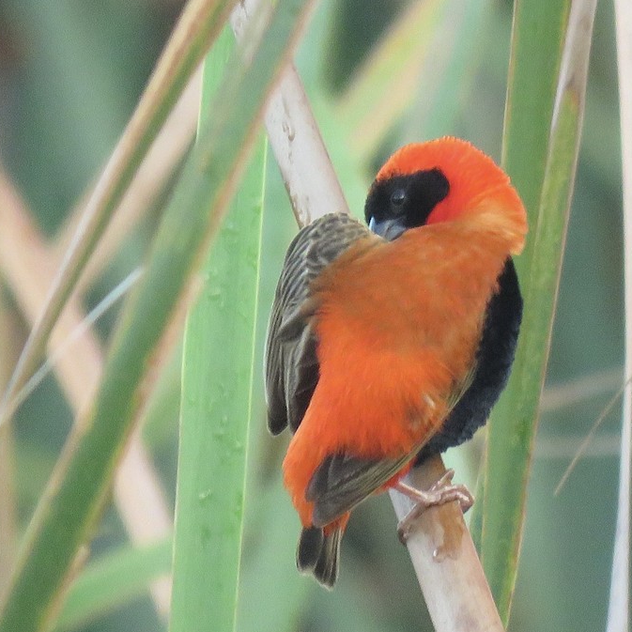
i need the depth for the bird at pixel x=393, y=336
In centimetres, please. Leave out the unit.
39.5
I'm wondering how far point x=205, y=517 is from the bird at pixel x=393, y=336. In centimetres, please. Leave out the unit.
7.4
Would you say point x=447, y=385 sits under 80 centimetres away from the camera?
yes
